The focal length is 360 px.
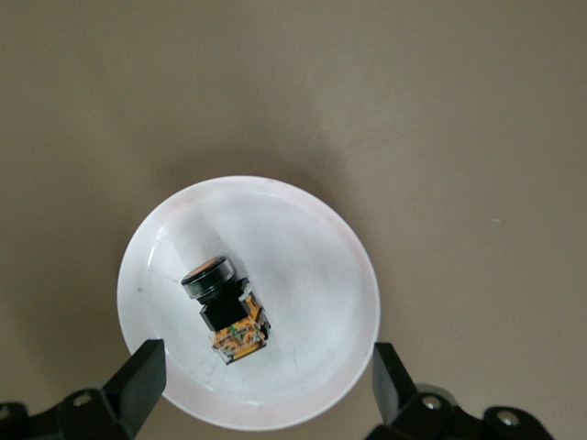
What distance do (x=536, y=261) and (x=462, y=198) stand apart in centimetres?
6.7

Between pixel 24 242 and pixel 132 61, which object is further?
pixel 24 242

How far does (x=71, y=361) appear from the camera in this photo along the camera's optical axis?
0.28 metres

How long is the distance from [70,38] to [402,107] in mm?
233

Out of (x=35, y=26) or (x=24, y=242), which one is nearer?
(x=35, y=26)

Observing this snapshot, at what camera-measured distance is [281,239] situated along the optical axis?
24.5 centimetres

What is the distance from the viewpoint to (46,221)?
26.5cm

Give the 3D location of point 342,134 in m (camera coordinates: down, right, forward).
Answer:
(-0.059, 0.031, 0.239)

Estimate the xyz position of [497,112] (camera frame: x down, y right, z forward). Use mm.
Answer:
(-71, 131, 229)

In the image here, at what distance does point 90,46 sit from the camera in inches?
9.60

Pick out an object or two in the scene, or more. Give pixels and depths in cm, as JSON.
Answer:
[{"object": "plate", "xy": [312, 266], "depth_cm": 24.6}, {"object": "orange switch", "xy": [225, 309], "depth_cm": 22.8}]

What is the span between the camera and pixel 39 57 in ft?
0.81

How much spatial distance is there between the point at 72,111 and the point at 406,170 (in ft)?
0.78

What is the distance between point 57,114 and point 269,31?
16.3 cm

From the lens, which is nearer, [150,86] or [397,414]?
[397,414]

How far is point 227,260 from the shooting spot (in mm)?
252

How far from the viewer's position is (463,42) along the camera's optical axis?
0.23 meters

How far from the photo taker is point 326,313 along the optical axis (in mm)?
250
